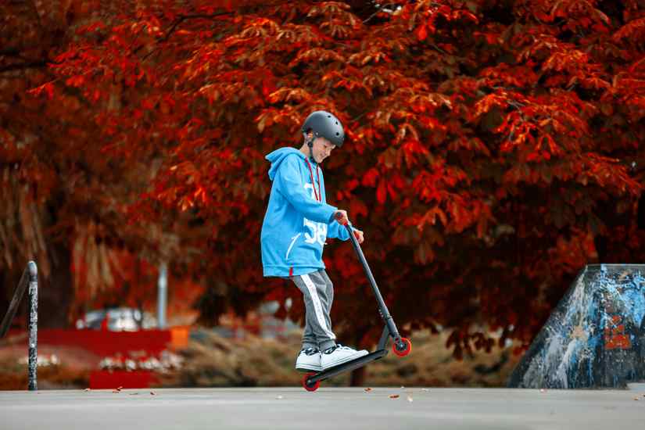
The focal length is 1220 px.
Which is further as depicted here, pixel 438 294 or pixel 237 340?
pixel 237 340

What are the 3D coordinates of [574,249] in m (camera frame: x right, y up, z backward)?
(3.46, -0.48, -16.69)

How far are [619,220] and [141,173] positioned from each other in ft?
33.7

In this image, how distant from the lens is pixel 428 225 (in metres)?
12.5

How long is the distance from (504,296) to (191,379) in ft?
21.0

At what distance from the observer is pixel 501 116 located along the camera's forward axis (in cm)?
1205

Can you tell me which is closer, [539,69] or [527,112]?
[527,112]

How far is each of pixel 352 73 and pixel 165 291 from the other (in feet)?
113

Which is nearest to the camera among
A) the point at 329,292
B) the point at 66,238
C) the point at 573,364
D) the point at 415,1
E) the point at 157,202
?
the point at 329,292

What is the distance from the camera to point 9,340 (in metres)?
22.5

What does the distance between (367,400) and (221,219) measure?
5739 mm

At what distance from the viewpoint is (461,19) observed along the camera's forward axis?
13.4m

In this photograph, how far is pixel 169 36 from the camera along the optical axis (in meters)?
13.9

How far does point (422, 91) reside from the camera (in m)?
12.0

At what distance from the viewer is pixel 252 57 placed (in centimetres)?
1180

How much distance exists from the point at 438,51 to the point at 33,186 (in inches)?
365

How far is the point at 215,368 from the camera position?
817 inches

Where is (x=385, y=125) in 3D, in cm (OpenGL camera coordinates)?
(59, 83, -1126)

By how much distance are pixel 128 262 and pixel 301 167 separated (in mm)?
27859

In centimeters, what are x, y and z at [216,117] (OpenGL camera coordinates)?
(-114, 105, -1308)

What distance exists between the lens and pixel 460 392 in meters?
10.1

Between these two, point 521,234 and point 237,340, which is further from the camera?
point 237,340

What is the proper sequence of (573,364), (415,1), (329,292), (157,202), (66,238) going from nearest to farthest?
(329,292) → (573,364) → (415,1) → (157,202) → (66,238)
